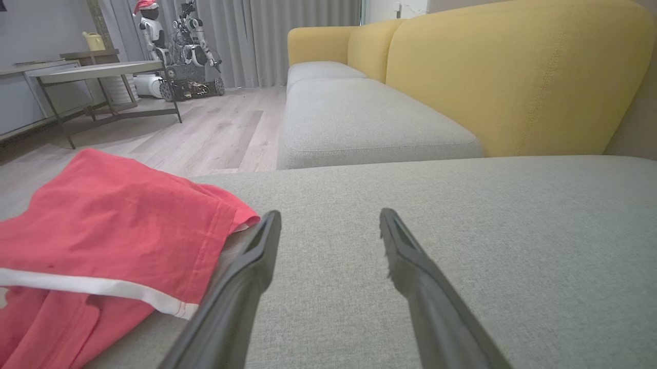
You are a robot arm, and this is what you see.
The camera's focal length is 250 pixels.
depth at the garment located at x=103, y=246 = 0.18 m.
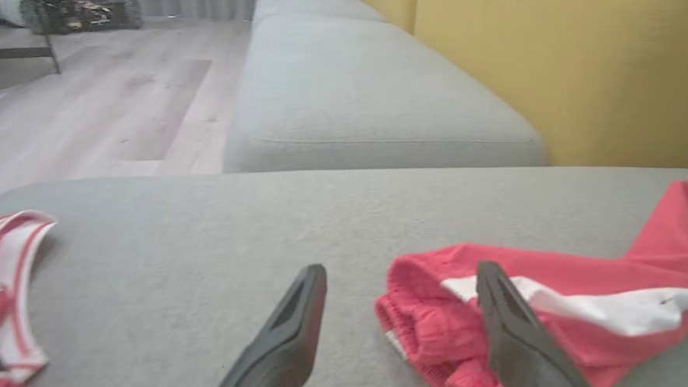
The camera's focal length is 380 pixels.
depth at the point at x=94, y=110 = 1.59 m.
